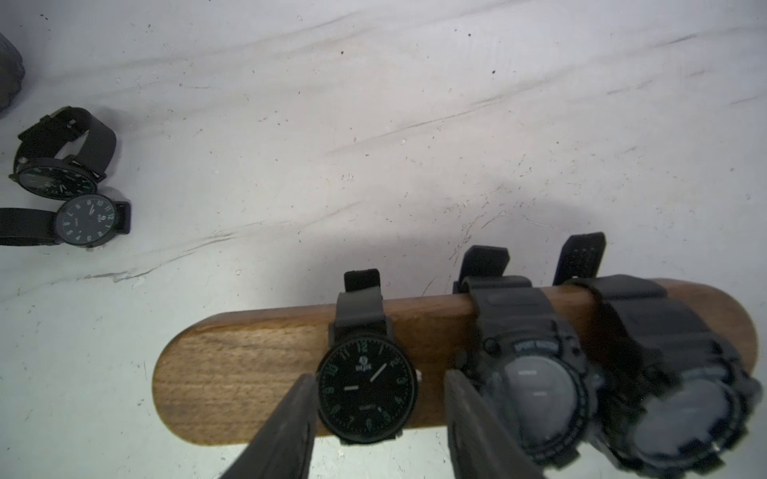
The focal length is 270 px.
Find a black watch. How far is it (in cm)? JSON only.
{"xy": [366, 371], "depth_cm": 10.4}
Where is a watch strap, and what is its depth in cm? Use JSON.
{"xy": [62, 127], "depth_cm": 22.3}
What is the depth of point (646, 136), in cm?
22.7
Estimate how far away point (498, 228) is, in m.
0.211
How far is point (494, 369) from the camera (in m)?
0.093
